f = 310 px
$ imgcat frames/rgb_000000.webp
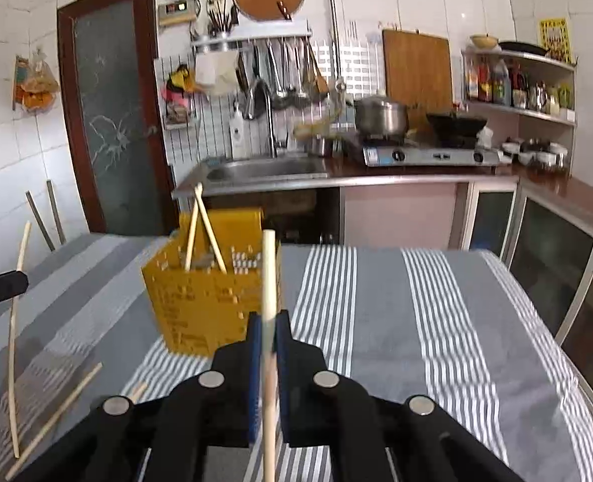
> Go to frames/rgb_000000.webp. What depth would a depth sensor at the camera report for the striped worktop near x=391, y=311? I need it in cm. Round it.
41 centimetres
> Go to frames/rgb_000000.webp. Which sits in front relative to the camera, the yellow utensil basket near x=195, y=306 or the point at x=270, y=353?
The point at x=270, y=353
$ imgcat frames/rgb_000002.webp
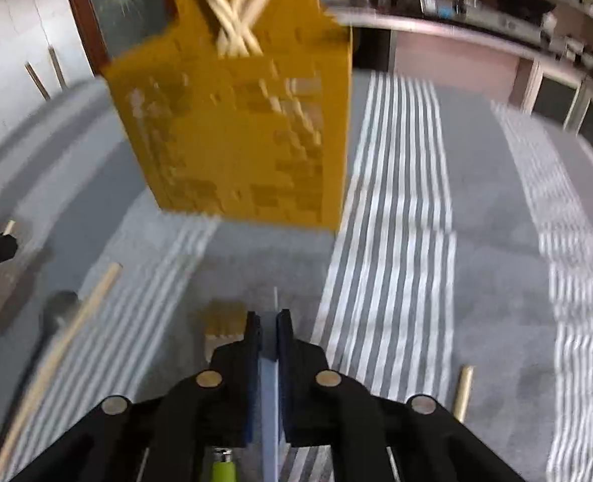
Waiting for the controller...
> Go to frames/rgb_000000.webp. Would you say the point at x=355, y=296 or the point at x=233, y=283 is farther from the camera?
The point at x=355, y=296
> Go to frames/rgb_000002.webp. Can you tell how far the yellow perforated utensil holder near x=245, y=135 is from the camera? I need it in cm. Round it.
17 centimetres
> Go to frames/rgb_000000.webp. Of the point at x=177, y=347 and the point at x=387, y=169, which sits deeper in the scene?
The point at x=387, y=169
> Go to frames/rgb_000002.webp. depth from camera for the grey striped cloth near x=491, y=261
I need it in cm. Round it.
19 centimetres
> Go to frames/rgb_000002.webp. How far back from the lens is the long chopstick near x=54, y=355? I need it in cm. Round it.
15 centimetres
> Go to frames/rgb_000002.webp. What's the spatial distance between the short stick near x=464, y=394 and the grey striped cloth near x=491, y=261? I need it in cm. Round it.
10 centimetres
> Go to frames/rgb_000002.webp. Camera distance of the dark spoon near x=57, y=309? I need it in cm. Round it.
17 centimetres
